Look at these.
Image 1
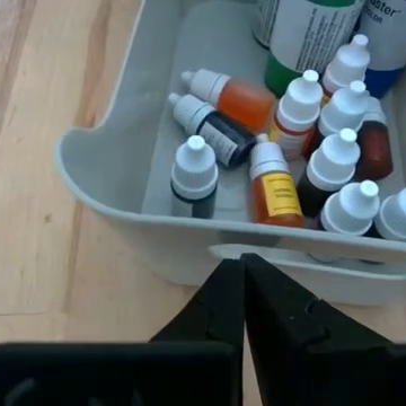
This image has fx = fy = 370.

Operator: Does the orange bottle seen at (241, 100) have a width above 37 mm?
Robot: No
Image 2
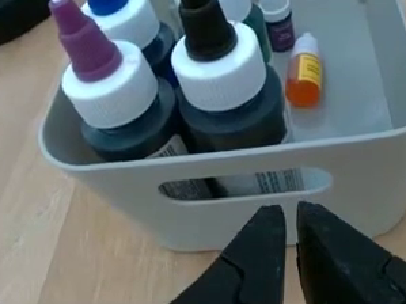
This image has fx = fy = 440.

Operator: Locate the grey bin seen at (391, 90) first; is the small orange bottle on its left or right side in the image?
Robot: Left
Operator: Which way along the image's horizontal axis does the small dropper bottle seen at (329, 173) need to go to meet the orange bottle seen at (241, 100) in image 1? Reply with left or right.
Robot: Left
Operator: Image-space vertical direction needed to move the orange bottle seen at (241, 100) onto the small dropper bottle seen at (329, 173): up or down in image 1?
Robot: Down
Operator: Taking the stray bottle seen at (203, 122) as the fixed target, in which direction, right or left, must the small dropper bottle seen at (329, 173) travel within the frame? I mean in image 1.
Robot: Left
